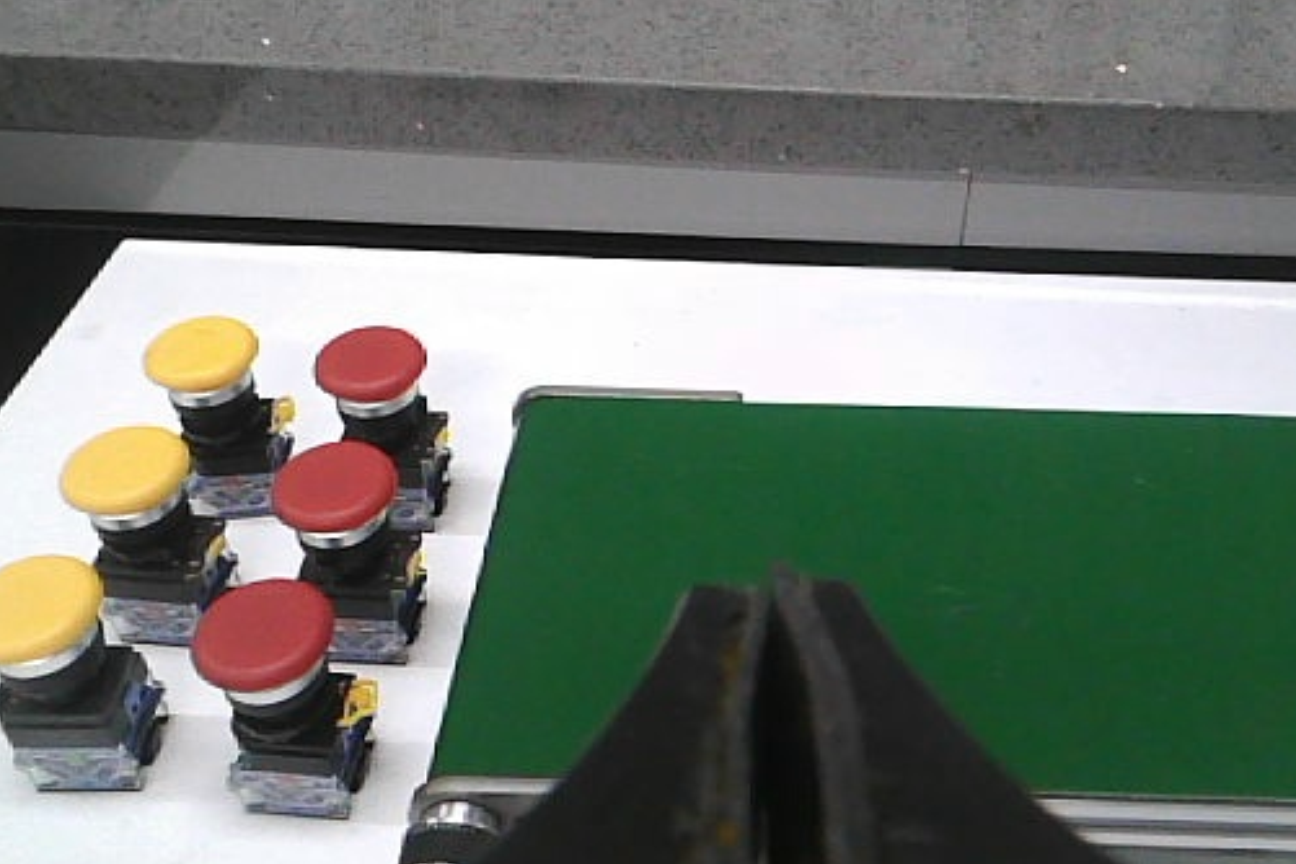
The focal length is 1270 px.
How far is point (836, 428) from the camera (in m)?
0.431
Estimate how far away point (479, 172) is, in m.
0.604
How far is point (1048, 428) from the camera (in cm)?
43.3
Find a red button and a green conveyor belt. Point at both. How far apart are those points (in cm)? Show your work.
Red button: pixel (267, 632), depth ≈ 35.6 cm
Green conveyor belt: pixel (1167, 606), depth ≈ 37.4 cm
Difference across the image ≈ 25.7 cm
Depth difference = 37.4 - 35.6 = 1.8 cm
Straight-line distance = √(difference across the image² + depth difference²) = √(25.7² + 1.8²) = 25.8 cm
